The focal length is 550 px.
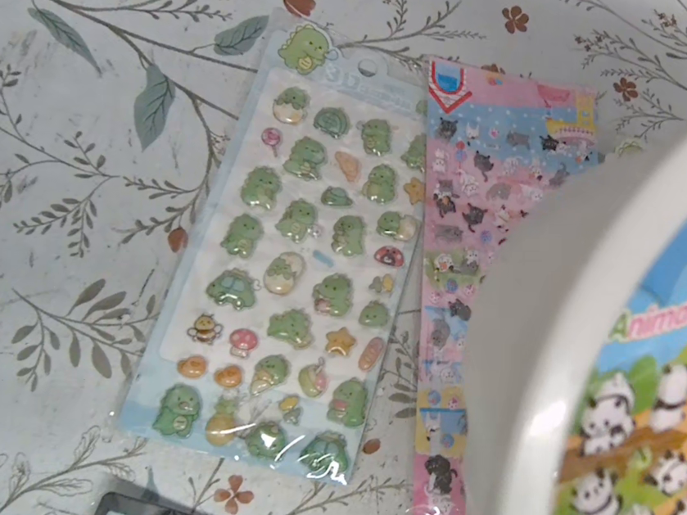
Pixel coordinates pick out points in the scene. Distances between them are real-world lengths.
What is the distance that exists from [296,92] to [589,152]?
0.506 feet

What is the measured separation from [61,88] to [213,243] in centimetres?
9.4

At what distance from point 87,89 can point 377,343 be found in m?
0.168

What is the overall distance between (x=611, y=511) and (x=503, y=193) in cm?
19.9

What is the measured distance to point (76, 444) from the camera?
0.249m

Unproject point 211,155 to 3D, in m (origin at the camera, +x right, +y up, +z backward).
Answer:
(-0.056, 0.042, -0.286)

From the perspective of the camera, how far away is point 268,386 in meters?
0.252

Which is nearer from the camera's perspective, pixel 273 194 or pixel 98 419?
pixel 98 419

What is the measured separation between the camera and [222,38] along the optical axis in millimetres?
304

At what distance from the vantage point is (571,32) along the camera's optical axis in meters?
0.308

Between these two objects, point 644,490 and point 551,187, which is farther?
point 551,187

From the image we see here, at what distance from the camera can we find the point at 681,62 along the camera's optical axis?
0.304 m

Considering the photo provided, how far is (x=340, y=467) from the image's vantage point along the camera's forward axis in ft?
0.787

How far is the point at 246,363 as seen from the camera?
0.841 ft

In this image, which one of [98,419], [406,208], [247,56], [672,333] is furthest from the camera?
[247,56]

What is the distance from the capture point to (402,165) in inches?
11.15

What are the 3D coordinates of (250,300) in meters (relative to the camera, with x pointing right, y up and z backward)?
(-0.038, -0.019, -0.263)

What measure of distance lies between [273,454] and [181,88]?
6.49 inches

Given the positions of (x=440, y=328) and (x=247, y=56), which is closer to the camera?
(x=440, y=328)

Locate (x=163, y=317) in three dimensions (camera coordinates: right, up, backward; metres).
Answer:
(-0.071, -0.025, -0.261)

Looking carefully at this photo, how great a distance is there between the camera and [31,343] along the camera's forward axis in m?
0.262

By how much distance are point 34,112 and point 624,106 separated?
0.288 metres

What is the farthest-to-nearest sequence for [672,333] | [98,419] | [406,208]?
1. [406,208]
2. [98,419]
3. [672,333]
